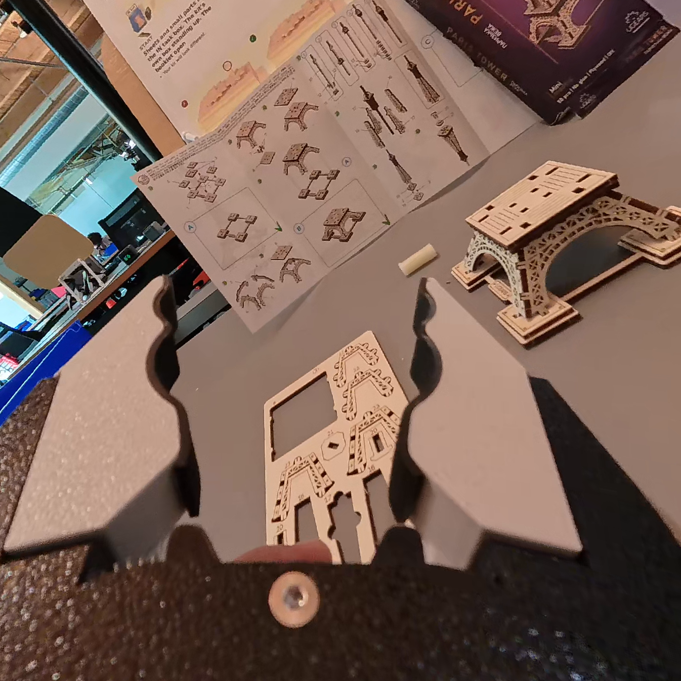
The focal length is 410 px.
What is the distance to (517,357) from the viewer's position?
0.615ft

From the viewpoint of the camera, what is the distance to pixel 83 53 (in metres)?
0.62

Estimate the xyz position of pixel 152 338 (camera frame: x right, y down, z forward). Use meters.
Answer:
(-0.047, -0.001, 0.096)

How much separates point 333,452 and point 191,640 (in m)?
0.17

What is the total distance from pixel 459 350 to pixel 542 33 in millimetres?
316

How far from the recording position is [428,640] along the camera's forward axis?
0.05m

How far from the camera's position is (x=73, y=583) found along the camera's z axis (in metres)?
0.05

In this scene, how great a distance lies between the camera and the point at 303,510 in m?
0.20

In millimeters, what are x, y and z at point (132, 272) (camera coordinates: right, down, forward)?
(-874, -292, 1600)

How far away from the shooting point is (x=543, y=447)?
0.262 ft

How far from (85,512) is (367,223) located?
0.33m

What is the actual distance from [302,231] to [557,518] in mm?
321

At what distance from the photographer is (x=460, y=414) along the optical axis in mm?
85

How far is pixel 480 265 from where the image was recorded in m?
0.24

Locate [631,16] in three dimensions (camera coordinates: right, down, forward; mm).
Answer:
(199, -226, 294)

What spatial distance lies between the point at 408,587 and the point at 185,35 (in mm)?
469

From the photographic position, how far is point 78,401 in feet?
0.26
